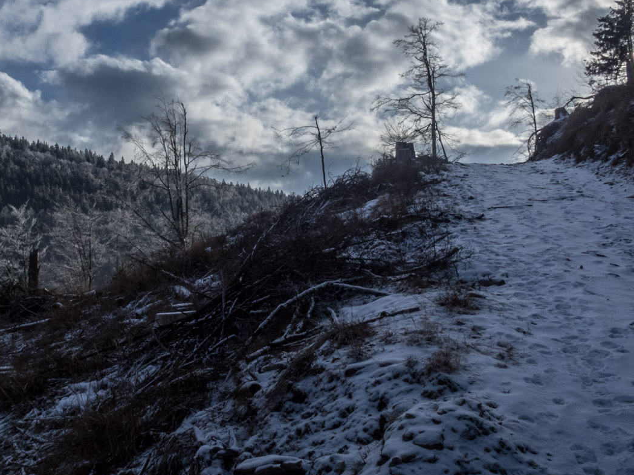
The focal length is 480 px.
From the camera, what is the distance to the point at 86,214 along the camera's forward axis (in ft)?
101

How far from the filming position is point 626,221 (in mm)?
10893

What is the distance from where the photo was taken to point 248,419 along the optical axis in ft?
15.3

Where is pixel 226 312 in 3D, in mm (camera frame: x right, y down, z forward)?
(-1338, 1085, 6825)

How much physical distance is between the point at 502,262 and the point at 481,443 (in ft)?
17.6

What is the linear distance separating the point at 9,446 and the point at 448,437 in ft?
15.7

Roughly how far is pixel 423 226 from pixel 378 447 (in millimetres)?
7390

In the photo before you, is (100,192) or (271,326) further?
(100,192)

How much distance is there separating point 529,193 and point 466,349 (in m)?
10.9

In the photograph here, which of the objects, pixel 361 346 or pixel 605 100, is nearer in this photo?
pixel 361 346

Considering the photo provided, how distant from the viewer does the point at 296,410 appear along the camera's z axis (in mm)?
4553

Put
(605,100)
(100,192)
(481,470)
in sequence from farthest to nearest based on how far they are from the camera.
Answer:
(100,192) → (605,100) → (481,470)

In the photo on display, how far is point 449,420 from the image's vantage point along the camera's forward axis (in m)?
3.67

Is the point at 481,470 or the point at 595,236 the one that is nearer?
the point at 481,470

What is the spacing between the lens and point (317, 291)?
736cm

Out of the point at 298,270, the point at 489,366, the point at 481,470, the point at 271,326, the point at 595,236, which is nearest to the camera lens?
the point at 481,470

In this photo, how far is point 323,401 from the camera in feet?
14.8

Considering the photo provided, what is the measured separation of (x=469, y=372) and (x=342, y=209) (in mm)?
9160

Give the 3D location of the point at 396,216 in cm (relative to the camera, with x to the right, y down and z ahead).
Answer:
(163, -45, 1106)

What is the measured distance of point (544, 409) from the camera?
418 cm

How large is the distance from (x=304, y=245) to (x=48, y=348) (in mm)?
4859

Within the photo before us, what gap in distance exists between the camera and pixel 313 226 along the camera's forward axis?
35.7 feet

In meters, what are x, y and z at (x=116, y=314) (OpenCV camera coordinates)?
(-4.04, 1.55, 9.17)
